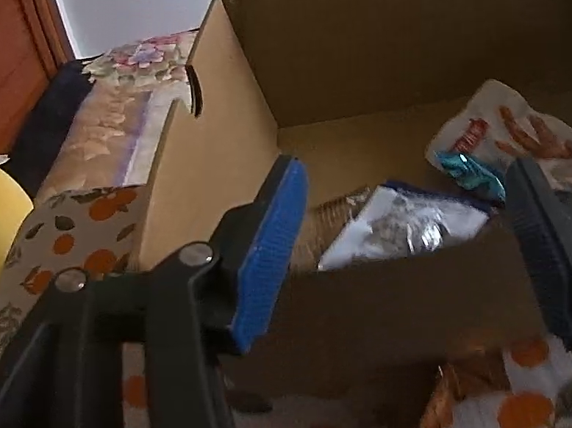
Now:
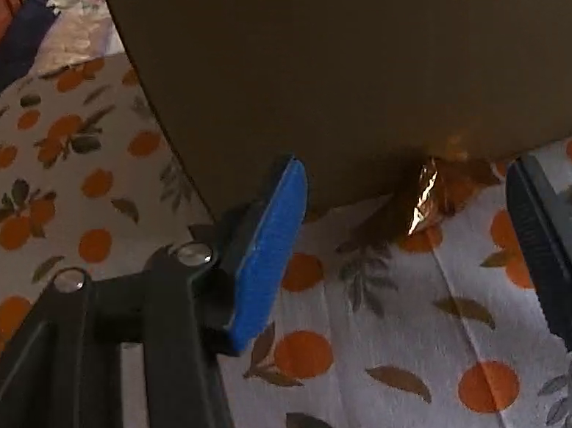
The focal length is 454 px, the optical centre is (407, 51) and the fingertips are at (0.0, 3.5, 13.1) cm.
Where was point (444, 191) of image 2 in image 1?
[457, 385]
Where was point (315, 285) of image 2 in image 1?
out of view
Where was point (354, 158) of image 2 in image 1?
[375, 362]
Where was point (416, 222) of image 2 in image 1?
[429, 415]
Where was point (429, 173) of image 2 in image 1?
[444, 373]
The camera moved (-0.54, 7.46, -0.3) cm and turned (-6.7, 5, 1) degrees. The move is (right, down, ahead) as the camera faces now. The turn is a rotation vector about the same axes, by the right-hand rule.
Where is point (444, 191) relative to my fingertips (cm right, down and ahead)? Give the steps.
In image 1: (457, 385)
Lens distortion: too large to triangulate
Estimated depth ≈ 19.0 cm
Right of the camera ≈ 1.6 cm
Down from the camera ≈ 6.1 cm
From the fingertips = (right, down, depth) - fingertips = (1.6, 6.1, 19.0) - (0.0, 3.5, 13.1) = (1.6, 2.6, 5.9) cm
Between the fingers? no
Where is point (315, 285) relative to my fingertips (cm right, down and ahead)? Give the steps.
In image 1: out of view, so can't triangulate
Estimated depth ≈ 16.5 cm
Right of the camera ≈ -3.8 cm
Down from the camera ≈ 9.6 cm
From the fingertips = (right, down, depth) - fingertips = (-3.8, 9.6, 16.5) - (0.0, 3.5, 13.1) = (-3.8, 6.1, 3.4) cm
Between the fingers? no
